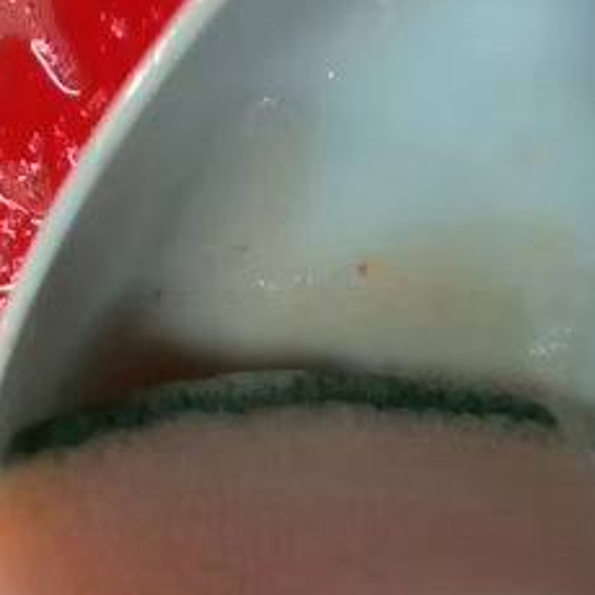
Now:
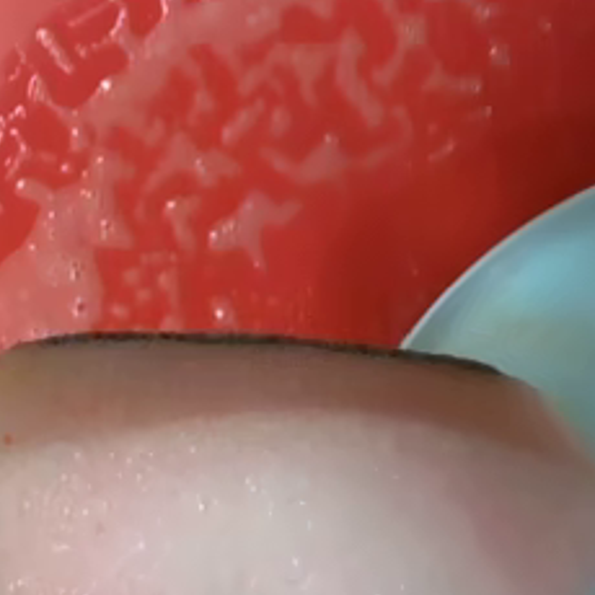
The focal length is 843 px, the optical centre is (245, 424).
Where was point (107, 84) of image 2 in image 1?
out of view
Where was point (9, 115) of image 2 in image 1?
out of view
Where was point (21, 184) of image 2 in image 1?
out of view
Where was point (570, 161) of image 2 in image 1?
out of view
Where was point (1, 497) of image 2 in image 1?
moved
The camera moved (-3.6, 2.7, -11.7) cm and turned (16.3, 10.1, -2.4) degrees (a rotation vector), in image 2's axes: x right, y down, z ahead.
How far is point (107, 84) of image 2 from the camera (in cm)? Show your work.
In image 1: out of view, so can't triangulate
Depth ≈ 18.8 cm
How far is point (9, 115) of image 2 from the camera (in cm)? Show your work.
In image 1: out of view, so can't triangulate
Depth ≈ 19.0 cm
